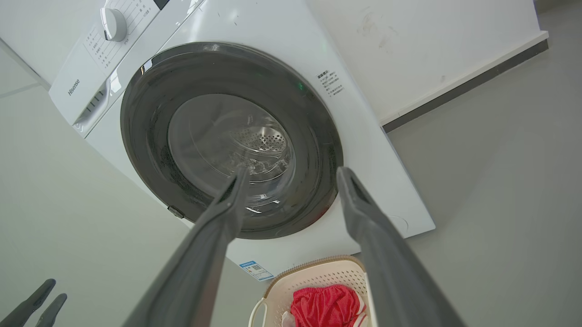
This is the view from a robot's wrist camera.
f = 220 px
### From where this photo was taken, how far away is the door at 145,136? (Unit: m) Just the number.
0.500

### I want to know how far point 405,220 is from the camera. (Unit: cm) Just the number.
57.1

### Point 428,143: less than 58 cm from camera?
no

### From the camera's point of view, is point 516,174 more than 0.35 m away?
yes

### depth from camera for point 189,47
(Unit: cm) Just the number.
36.1

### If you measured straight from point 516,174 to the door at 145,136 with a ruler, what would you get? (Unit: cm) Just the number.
93.0

